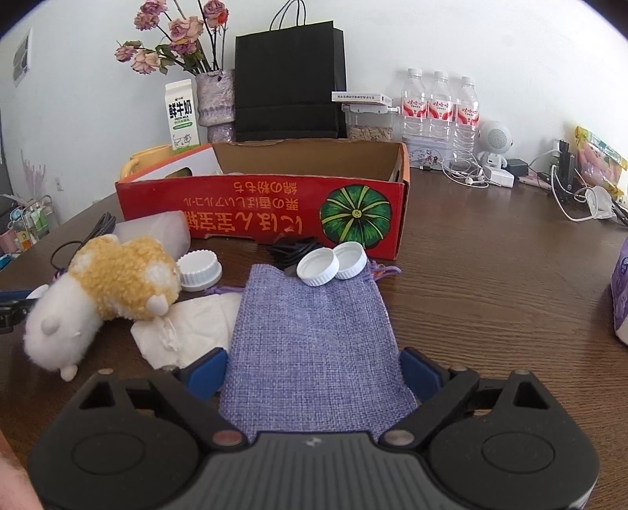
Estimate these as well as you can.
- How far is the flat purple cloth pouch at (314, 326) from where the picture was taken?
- I'd estimate 17.5 centimeters.
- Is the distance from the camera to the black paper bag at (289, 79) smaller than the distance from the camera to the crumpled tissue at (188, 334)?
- No.
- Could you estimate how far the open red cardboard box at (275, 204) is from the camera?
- That's 24.4 centimeters.
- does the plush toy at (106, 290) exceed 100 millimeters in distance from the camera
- Yes.
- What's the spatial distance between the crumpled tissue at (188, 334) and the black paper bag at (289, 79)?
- That's roughly 60.7 centimeters.
